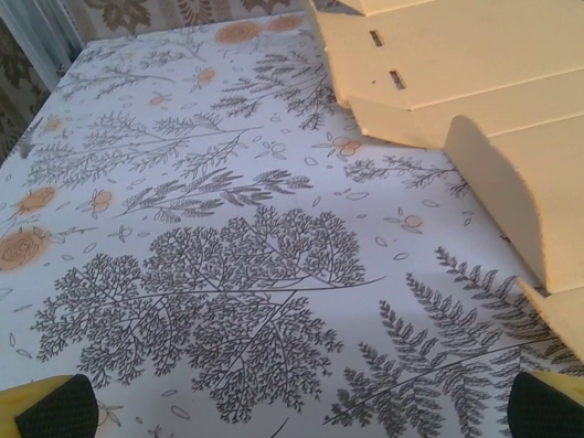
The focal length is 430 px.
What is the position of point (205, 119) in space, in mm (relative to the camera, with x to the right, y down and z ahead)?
(-58, -66, 291)

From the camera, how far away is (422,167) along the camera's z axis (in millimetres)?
229

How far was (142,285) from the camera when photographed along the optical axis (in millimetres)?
205

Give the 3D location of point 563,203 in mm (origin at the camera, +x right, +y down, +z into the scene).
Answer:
(122, -7, 192)

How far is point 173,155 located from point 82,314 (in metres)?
0.113

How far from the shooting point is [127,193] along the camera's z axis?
252 mm

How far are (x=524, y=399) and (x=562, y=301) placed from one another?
0.087 meters

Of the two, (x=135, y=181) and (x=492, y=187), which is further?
(x=135, y=181)

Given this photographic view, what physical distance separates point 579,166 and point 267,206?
0.154 meters

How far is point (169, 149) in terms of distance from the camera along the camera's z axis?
274 mm

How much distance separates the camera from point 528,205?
0.161 metres

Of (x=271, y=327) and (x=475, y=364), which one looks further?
(x=271, y=327)

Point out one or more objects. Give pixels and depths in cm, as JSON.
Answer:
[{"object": "orange-yellow paper box", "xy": [511, 116], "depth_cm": 24.1}]

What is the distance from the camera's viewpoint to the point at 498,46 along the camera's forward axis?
0.281 metres

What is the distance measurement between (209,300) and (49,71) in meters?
0.364

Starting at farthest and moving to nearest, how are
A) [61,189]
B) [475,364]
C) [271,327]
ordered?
[61,189]
[271,327]
[475,364]

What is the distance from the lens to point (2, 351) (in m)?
0.192

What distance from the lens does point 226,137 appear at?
27.4 cm
